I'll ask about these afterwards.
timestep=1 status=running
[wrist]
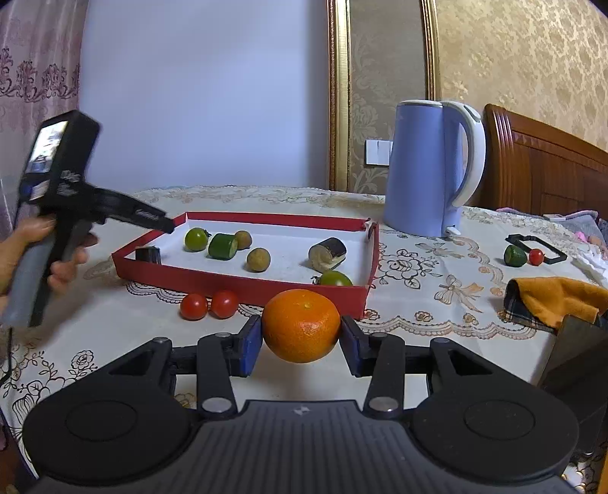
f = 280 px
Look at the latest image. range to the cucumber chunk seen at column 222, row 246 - 356 millimetres.
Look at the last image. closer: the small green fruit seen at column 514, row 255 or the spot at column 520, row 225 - The small green fruit seen at column 514, row 255.
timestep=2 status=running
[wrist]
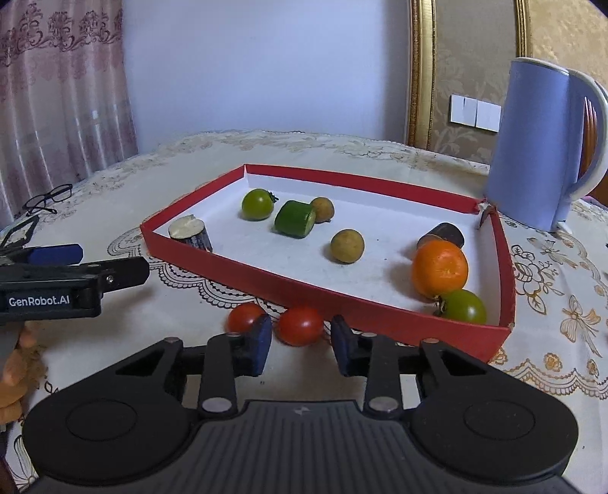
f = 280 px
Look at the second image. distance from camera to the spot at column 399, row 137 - 884 millimetres.
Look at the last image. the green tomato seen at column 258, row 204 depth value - 291 millimetres.
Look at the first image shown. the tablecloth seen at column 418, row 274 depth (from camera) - 330 millimetres.
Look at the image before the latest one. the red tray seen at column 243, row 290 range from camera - 266 millimetres.
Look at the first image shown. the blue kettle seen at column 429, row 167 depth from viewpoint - 411 millimetres.
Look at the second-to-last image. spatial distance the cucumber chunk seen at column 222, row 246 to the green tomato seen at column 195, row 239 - 54 millimetres.
